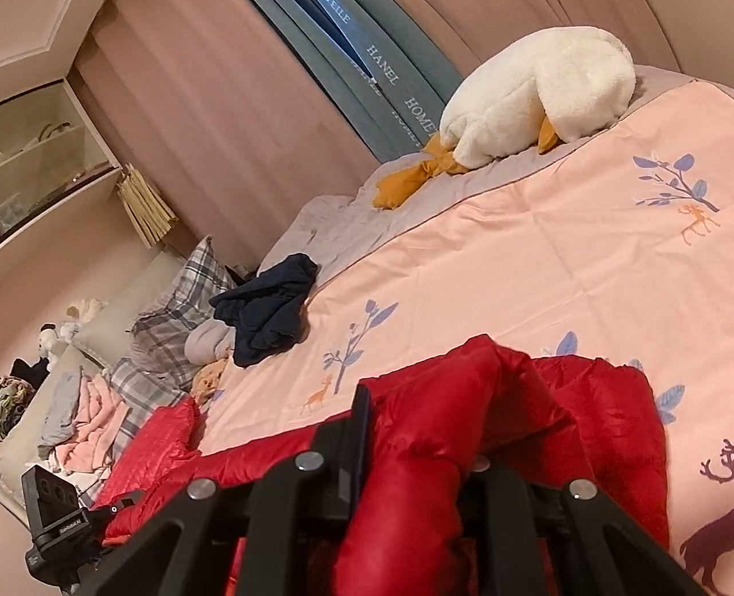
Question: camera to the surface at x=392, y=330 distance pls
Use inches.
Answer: 22.3 inches.

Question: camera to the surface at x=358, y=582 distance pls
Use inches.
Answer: 2.1 inches.

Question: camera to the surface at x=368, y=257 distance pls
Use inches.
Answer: 28.1 inches.

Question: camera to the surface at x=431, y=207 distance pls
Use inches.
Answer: 26.6 inches.

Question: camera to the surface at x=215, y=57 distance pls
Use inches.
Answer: 44.9 inches.

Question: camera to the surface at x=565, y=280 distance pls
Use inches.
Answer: 14.9 inches.

